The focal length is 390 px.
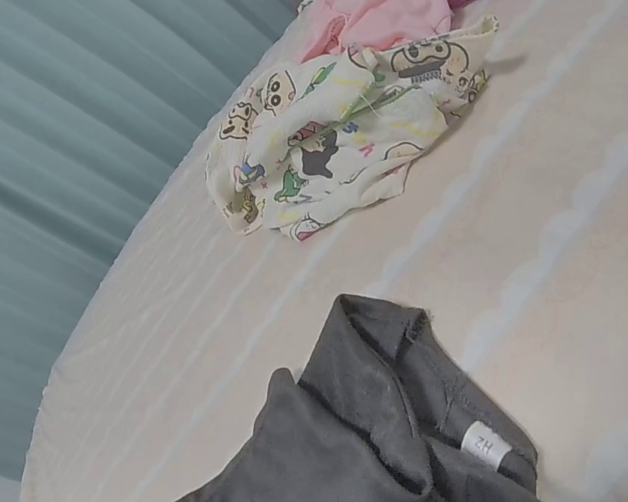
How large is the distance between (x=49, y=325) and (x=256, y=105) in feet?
5.785

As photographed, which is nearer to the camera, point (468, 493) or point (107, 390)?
point (468, 493)

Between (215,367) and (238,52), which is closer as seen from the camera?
(215,367)

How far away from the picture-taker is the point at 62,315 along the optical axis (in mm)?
1620

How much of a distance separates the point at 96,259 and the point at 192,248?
126.5 centimetres

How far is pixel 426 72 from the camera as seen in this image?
252 mm

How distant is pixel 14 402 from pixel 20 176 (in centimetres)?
120.4

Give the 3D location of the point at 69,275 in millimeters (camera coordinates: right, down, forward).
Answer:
(-1073, 65, 1564)

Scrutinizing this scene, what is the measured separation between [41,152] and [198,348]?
4.791 feet

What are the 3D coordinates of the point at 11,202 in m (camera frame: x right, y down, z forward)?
(-1.217, -0.255, 1.375)

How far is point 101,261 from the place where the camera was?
1593 mm

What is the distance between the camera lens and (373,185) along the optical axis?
275 mm

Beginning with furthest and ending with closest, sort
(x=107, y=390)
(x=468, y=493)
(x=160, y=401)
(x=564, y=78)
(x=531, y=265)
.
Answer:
(x=107, y=390) > (x=160, y=401) > (x=564, y=78) > (x=531, y=265) > (x=468, y=493)

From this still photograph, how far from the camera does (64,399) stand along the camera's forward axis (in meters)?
0.848

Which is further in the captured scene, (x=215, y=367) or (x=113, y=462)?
(x=113, y=462)

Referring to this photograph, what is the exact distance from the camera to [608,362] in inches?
4.53

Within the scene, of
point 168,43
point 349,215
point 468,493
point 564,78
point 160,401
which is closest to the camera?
point 468,493

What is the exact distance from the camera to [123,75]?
1.380m

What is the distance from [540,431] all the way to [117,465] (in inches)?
17.91

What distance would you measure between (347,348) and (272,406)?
0.060 m

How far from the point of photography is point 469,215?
20.9 centimetres

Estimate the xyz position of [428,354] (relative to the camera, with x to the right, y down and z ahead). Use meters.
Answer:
(0.054, 0.047, 0.172)

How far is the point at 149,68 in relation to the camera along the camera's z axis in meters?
1.405
